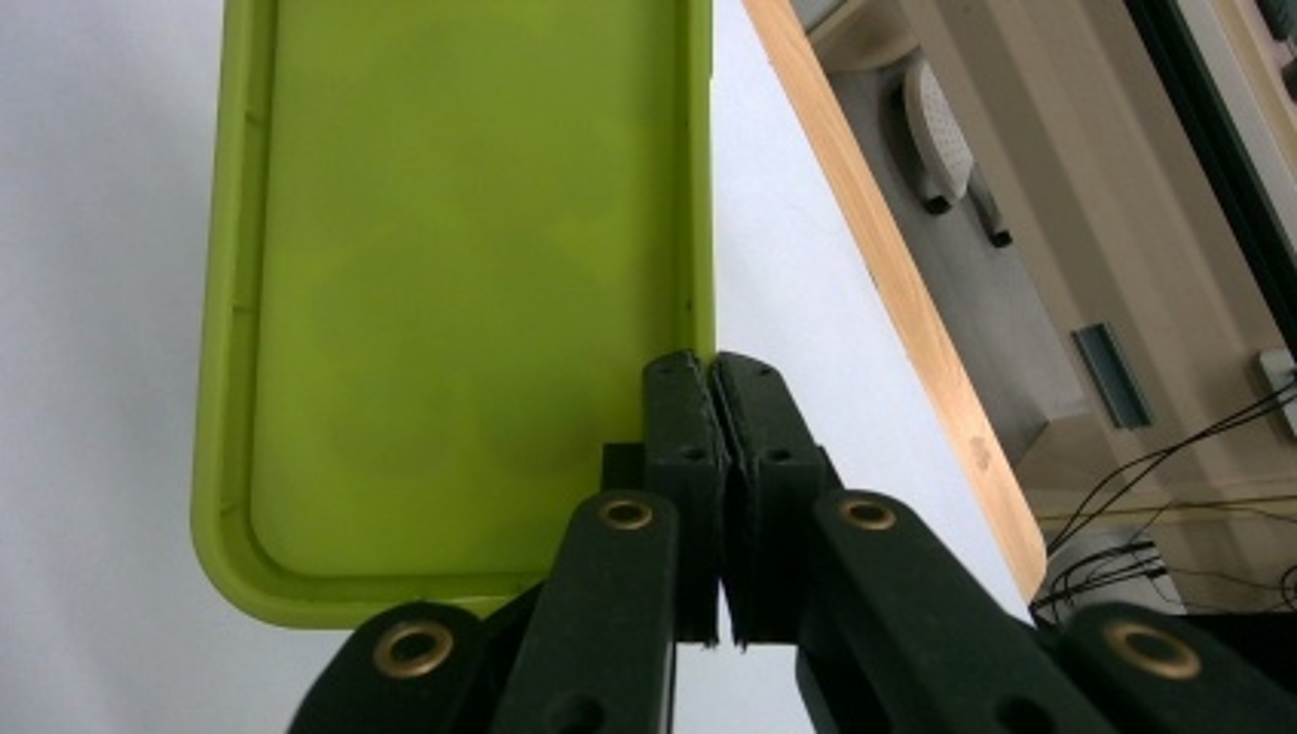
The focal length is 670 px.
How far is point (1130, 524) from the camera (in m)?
1.327
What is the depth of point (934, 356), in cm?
46.8
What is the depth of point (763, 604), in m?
0.074
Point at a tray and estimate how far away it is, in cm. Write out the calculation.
Pixel: (460, 252)
Edges: (206, 313), (711, 313)
Size in pixels = 711 - 206 = 505 px
True size ≈ 6.6 cm
Depth = focal length · true size / size in pixels = 670 · 6.6 / 505 = 8.8 cm
